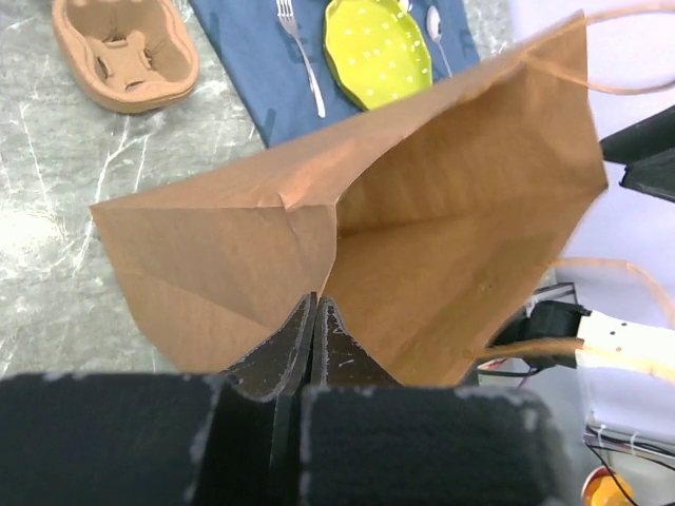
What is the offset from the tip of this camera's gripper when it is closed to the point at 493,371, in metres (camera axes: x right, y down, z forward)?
(0.261, 0.170, 0.518)

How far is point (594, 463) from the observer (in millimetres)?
800

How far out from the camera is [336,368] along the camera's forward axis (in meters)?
0.083

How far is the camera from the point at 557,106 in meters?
0.271

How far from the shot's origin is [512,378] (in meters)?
0.687

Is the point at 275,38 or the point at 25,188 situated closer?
the point at 25,188

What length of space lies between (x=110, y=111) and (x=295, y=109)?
0.203m

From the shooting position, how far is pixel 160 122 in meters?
0.420

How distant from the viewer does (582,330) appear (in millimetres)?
531

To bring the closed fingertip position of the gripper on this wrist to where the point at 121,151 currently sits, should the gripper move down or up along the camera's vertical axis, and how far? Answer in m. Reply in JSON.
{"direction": "up", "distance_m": 0.119}

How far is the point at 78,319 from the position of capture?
0.362 metres

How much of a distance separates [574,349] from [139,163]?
0.556m

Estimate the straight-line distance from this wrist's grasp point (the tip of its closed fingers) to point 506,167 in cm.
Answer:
22.6

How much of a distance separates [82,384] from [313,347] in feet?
0.220

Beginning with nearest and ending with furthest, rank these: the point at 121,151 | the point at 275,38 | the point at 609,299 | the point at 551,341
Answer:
the point at 121,151 → the point at 275,38 → the point at 551,341 → the point at 609,299

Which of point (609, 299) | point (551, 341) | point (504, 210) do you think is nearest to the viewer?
point (504, 210)

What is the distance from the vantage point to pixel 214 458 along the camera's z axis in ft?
0.119

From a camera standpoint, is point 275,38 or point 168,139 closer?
point 168,139

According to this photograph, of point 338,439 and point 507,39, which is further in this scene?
point 507,39

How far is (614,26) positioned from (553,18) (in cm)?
12.2

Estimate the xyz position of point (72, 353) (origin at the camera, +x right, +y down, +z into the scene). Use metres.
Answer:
(-0.230, 0.085, 0.356)

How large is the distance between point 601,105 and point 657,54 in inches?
4.07

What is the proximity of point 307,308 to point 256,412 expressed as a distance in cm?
8.5

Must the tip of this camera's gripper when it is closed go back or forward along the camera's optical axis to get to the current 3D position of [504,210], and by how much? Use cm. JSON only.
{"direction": "forward", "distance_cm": 17.1}

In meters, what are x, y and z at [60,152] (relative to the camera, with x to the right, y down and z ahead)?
(-0.248, -0.093, 0.368)

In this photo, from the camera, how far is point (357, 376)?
0.257 ft

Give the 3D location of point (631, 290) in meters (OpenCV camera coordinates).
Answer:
(0.542, 0.064, 0.749)
